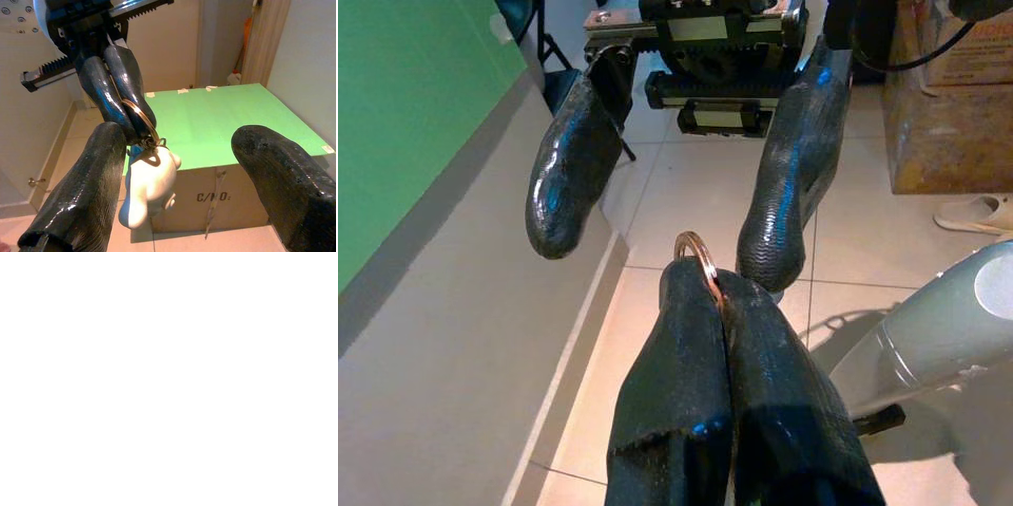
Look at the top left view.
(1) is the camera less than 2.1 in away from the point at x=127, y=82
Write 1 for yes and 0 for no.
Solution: 0
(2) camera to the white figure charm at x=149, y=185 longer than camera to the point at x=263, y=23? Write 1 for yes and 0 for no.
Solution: 0
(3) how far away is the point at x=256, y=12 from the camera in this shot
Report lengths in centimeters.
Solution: 109.0 cm
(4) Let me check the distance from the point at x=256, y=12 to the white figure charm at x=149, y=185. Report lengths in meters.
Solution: 1.267 m
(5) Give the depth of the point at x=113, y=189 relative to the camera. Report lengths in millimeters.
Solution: 79 mm
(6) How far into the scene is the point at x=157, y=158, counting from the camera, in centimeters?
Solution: 10.4 cm
